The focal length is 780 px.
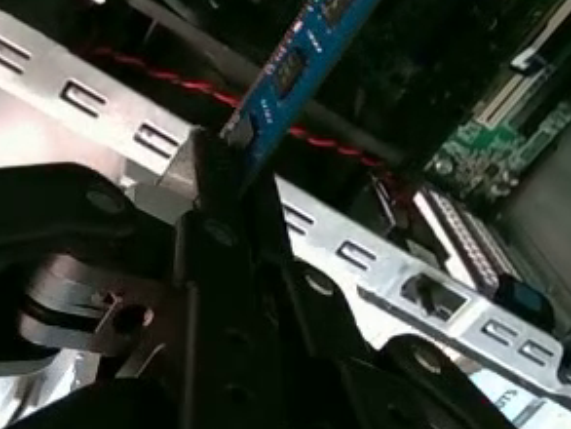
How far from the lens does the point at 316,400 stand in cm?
10.4

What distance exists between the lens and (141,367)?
0.337ft

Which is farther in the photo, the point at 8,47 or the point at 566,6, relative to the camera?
the point at 566,6

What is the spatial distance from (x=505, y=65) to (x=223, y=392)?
24.1 cm

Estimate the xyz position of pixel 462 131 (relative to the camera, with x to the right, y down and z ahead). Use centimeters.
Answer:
(8.3, -3.9, 38.5)

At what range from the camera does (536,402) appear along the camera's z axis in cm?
44.3

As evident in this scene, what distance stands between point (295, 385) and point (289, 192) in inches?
4.24

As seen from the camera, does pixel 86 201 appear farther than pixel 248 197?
No

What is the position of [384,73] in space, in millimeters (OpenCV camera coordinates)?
(44, -64, 366)

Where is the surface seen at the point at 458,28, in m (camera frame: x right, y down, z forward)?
(0.071, -0.077, 0.338)

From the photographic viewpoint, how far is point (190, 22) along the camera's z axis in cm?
20.5

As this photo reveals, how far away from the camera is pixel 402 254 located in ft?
0.74

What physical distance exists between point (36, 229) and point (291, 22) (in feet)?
0.87

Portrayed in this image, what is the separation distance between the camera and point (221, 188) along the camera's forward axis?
14.4cm

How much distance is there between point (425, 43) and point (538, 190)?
90mm

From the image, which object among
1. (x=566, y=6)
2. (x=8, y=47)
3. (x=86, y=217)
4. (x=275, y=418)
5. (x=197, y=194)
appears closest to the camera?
(x=275, y=418)

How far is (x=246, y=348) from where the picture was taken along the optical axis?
9.6 centimetres

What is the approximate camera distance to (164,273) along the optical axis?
119 mm

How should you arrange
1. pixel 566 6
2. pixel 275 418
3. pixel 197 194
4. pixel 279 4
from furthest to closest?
pixel 279 4, pixel 566 6, pixel 197 194, pixel 275 418

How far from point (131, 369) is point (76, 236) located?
0.067 ft

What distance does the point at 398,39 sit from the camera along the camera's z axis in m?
0.36

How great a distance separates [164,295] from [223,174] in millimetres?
44

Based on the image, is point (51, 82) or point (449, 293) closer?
point (51, 82)
